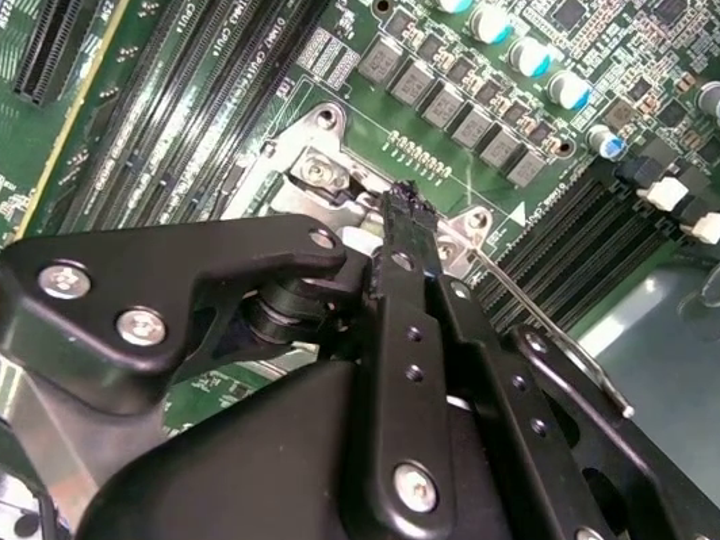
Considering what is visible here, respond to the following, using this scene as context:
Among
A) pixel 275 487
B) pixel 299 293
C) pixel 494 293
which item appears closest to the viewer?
pixel 275 487

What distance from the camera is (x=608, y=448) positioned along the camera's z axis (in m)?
0.100

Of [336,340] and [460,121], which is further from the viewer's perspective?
[460,121]

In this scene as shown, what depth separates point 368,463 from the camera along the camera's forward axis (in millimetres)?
64

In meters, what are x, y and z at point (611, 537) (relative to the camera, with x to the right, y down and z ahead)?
(0.033, 0.035, 0.070)

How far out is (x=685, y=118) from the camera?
0.497ft

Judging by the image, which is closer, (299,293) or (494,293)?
(299,293)

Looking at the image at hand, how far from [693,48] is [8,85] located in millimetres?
184

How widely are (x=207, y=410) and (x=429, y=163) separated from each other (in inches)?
5.00

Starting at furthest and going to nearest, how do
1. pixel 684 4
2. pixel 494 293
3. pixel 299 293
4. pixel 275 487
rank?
pixel 494 293 → pixel 684 4 → pixel 299 293 → pixel 275 487

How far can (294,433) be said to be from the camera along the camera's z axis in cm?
7.1

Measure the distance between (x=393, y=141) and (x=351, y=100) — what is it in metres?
0.017

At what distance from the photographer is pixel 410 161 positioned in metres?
0.155

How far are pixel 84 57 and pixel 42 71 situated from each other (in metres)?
0.011

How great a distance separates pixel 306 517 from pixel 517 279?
0.132 metres

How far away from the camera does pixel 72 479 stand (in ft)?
0.202

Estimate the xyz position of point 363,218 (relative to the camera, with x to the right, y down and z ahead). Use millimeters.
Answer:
(1, -15, 158)

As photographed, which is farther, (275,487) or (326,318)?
(326,318)

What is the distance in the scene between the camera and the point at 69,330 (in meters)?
0.063

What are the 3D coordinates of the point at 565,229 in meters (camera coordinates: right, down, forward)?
(0.065, -0.013, 0.168)

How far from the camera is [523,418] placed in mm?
85

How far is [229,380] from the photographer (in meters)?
0.199

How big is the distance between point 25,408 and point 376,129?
4.37 inches
